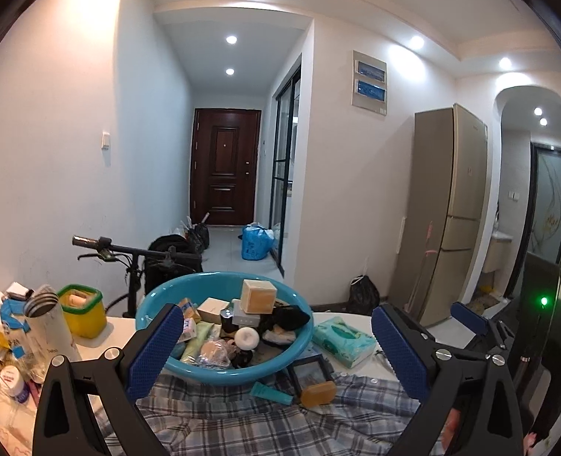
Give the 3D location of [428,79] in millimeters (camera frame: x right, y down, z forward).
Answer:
(1383, -1413, 1458)

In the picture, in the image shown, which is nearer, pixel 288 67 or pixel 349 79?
pixel 349 79

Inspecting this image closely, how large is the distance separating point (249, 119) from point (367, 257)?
10.451 ft

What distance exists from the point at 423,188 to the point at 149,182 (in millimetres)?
2315

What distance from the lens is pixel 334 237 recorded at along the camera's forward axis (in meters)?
1.66

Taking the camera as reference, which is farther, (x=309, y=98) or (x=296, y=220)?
(x=296, y=220)

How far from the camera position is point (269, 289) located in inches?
15.10

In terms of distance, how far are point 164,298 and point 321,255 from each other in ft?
4.47

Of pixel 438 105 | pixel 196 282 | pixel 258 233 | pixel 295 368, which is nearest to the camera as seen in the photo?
pixel 295 368

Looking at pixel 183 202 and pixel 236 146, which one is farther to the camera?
pixel 236 146

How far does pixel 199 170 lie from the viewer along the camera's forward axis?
3778 millimetres

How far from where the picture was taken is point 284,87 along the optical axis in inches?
94.86

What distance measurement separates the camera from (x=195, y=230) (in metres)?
2.81

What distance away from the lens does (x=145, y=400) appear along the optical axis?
0.795 ft

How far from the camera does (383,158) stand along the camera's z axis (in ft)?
5.16

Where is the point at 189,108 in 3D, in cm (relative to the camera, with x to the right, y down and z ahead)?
(-144.3, -193.5, 309.6)

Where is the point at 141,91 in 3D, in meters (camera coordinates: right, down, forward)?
(-1.050, -1.059, 1.269)

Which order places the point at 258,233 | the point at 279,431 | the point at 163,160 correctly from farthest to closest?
the point at 258,233
the point at 163,160
the point at 279,431

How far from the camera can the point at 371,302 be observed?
5.405 ft

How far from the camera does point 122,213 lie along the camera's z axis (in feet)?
4.18

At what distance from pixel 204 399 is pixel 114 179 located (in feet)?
4.52

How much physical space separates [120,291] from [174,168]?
6.207ft

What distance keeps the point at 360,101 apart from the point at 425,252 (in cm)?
118.0
